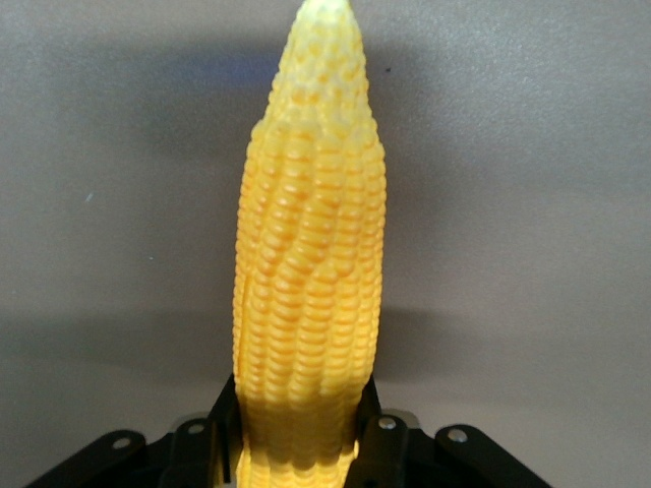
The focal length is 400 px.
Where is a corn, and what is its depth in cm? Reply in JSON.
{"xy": [310, 216], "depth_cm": 10.2}
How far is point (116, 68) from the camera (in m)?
0.126
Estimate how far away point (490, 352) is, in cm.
15.4
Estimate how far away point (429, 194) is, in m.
0.133
